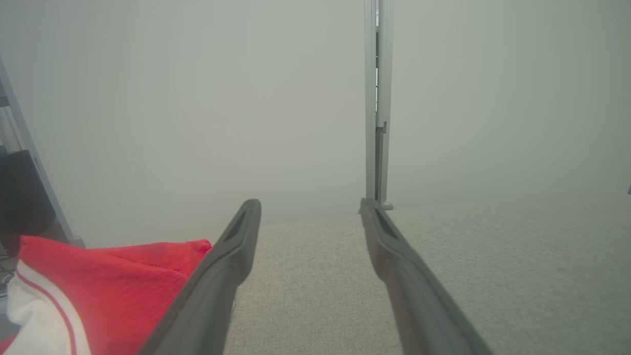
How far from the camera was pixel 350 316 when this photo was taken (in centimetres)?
25.2

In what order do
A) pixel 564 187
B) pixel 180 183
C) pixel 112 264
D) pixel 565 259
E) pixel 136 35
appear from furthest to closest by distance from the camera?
pixel 564 187, pixel 180 183, pixel 136 35, pixel 565 259, pixel 112 264

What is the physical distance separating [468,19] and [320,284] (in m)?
0.77

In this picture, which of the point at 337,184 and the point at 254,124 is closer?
the point at 254,124

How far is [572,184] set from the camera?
82.5 centimetres

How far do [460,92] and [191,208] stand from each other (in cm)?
86.3

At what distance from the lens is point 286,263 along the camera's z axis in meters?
0.35

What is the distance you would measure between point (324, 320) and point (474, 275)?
18.8 cm

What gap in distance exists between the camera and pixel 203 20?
0.62 meters

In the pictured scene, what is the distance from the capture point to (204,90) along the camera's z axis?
669 millimetres

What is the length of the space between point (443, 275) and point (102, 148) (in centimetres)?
87.2

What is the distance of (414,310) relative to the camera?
0.06 meters

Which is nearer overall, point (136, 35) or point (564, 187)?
point (136, 35)

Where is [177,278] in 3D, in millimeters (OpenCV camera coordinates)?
(-127, 92, 224)

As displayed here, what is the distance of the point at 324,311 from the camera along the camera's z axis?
0.26 m

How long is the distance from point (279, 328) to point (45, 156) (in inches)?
34.64

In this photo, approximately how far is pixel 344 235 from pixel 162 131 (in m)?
0.59

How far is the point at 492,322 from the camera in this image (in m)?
0.23

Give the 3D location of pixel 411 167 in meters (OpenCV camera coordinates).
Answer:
(0.299, -0.030, 0.784)

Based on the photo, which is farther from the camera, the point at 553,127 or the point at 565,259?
the point at 553,127

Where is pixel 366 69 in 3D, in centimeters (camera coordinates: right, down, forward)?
(13.8, -29.1, 68.6)

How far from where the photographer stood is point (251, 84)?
26.53 inches

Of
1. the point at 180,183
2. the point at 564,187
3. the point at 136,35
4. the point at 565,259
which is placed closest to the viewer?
the point at 565,259
